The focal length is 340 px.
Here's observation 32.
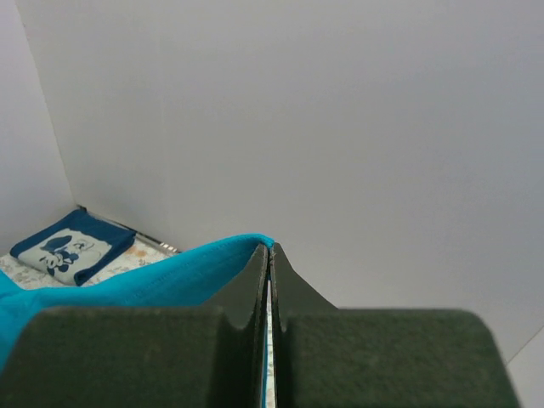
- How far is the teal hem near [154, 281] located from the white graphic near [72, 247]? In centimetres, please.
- About 85.3 cm.
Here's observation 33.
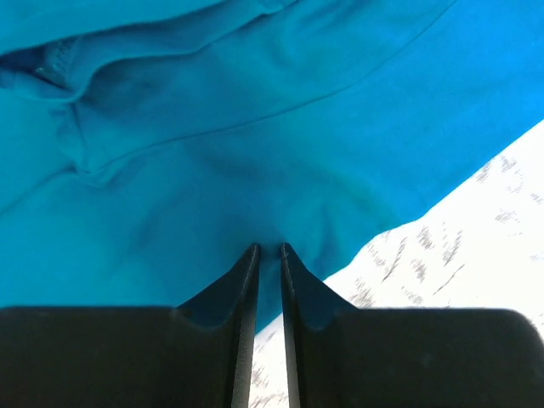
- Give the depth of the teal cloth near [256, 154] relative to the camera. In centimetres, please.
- About 13.7 cm.
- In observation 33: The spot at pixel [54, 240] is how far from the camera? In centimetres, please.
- About 13.7 cm.
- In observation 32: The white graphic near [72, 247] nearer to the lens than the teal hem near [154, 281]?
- No.
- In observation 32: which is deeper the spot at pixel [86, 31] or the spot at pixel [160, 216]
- The spot at pixel [160, 216].
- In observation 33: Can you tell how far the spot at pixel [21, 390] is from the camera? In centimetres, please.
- About 3.0 cm.
